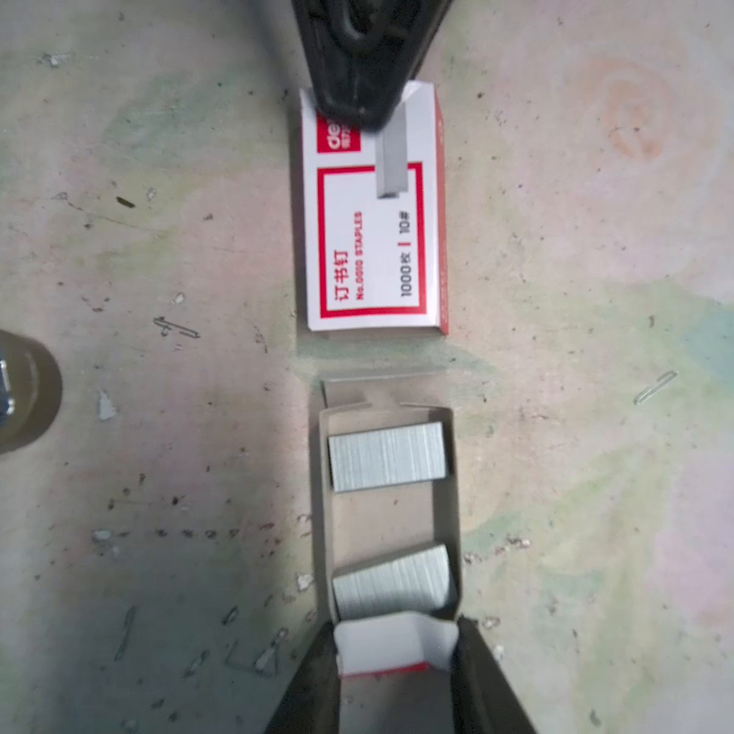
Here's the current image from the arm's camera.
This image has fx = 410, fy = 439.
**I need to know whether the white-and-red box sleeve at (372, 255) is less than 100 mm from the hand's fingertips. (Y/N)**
Y

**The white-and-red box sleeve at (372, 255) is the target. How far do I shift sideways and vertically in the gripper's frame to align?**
left by 4 mm / up by 73 mm

